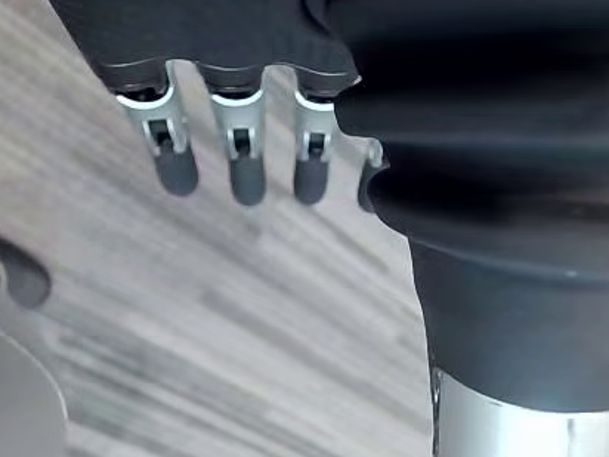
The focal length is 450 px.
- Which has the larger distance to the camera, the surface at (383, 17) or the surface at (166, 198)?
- The surface at (166, 198) is the more distant one.
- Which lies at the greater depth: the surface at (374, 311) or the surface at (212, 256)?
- That's the surface at (374, 311).
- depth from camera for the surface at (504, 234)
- About 2.4 in.
